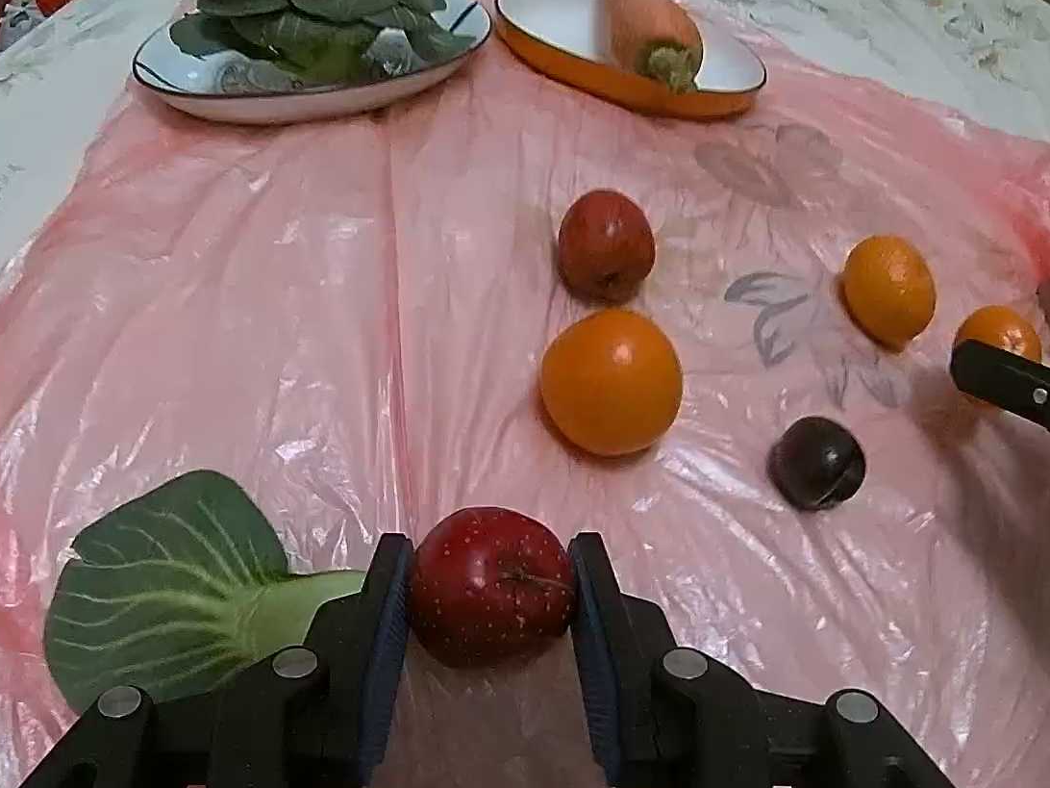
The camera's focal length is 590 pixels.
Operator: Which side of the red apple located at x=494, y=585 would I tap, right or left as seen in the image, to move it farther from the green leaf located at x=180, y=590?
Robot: Left.
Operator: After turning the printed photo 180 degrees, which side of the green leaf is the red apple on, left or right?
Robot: Left.
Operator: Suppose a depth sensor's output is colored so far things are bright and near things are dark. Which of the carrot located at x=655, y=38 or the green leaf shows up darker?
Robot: The green leaf.
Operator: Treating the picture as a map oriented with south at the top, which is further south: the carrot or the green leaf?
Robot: The carrot.
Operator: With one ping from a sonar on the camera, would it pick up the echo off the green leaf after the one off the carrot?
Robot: No.
